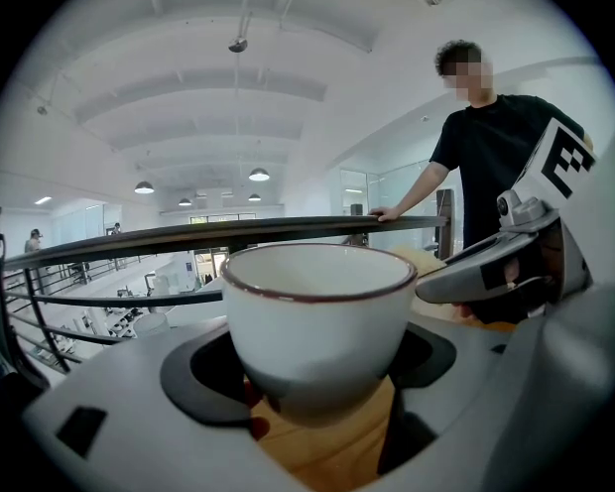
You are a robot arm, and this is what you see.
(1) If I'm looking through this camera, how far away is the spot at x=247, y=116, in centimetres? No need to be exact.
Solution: 252 cm
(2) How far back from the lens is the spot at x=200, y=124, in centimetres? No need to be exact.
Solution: 231 cm
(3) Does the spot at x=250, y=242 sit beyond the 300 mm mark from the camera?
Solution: Yes
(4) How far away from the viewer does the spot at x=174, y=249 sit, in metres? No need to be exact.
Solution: 0.36 m
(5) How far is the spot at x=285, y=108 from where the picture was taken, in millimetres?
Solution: 2525 mm
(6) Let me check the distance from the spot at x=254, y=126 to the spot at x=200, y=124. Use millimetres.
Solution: 1229 mm
